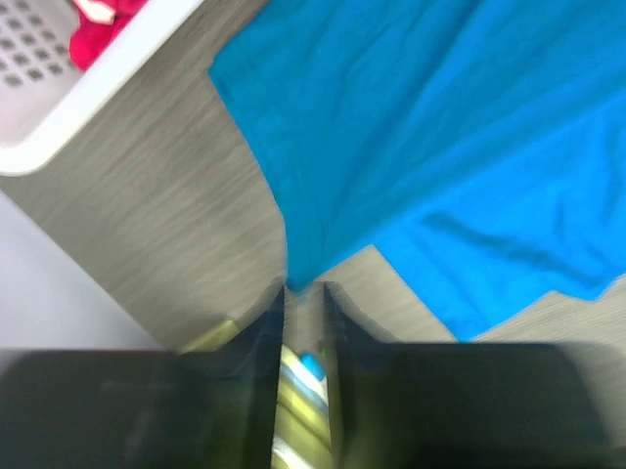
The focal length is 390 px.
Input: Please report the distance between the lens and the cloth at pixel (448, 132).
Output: That's 0.243m.
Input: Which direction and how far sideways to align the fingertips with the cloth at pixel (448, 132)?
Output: Estimate: 0.090m to the right.
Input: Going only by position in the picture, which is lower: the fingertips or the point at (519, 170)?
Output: The fingertips are lower in the picture.
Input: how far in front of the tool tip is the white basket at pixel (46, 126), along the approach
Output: Still 0.074m.
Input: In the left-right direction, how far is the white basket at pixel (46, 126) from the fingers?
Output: It comes to 0.122m to the left.
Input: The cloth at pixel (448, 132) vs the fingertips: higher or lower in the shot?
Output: The cloth at pixel (448, 132) is higher in the shot.
